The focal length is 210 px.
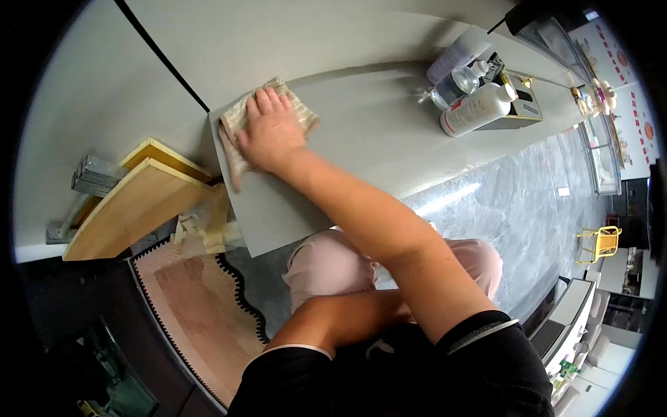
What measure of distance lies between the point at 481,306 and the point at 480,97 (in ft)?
1.020

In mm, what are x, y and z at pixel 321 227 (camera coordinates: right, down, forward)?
(-29, 23, 336)

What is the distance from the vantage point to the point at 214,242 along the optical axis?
0.640 metres

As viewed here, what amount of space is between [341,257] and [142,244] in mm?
900

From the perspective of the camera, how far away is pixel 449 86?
356mm

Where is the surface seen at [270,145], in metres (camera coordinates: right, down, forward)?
(-0.097, -0.095, 0.278)

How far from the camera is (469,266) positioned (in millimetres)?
351

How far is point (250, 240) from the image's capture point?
1.076ft

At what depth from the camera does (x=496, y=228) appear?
0.969m

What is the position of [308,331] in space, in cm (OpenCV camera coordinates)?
(-3.7, 13.8, 22.1)

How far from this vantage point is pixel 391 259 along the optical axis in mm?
271

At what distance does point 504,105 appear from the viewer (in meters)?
0.234

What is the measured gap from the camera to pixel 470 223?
0.911 meters

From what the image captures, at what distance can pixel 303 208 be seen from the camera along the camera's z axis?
33.3cm

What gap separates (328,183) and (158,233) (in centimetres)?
84.5

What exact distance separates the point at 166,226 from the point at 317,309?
0.791 meters
